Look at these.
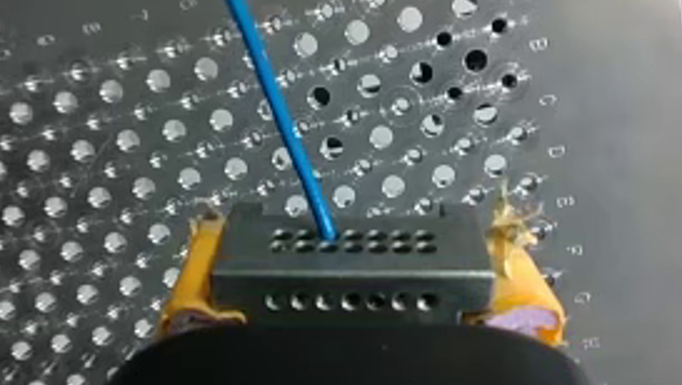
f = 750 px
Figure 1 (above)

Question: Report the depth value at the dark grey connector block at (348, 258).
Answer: 11.6 centimetres

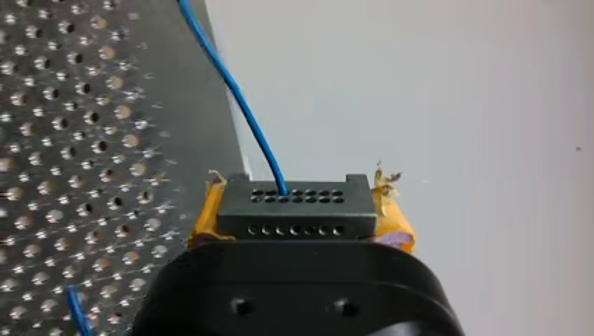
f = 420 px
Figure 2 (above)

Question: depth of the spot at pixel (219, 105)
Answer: 30.0 centimetres

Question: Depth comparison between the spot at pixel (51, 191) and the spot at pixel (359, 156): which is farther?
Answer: The spot at pixel (359, 156)

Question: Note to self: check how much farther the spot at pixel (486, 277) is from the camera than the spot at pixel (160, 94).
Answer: 6.8 centimetres

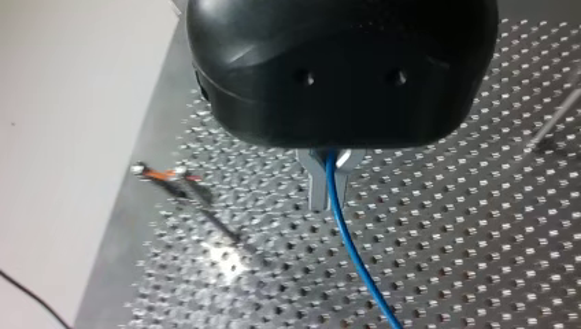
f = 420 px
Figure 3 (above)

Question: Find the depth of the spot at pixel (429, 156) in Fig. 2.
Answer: 34.0 centimetres

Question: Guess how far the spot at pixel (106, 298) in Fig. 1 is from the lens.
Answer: 32.5 centimetres

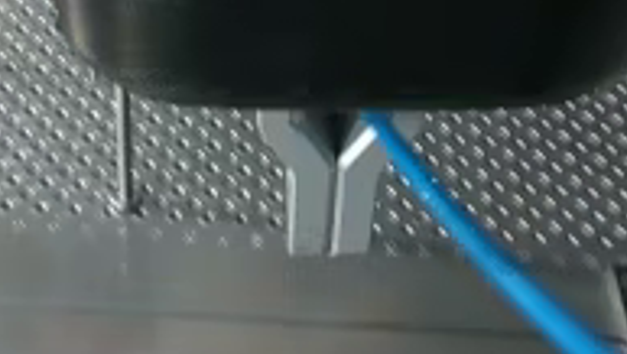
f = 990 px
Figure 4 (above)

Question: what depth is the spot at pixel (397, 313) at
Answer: 55.8 centimetres

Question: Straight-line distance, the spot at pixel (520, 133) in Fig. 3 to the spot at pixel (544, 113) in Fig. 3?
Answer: 3.5 centimetres

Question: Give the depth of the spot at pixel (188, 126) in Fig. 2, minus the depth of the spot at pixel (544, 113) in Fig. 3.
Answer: -11.9 centimetres

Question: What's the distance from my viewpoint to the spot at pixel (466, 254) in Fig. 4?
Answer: 59.2 centimetres

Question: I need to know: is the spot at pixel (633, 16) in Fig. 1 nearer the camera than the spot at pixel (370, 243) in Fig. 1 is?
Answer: Nope

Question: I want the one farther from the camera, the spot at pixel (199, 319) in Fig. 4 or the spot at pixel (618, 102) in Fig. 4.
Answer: The spot at pixel (618, 102) in Fig. 4

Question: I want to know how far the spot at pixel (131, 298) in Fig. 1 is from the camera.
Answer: 32.4 centimetres

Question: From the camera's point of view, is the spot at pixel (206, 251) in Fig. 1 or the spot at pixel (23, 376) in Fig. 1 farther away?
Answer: The spot at pixel (23, 376) in Fig. 1

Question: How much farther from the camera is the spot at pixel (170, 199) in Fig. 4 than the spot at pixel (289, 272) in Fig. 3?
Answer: 20.5 centimetres

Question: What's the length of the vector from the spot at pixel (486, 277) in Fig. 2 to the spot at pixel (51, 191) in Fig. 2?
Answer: 34.6 centimetres

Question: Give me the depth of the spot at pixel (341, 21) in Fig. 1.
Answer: 27.8 centimetres

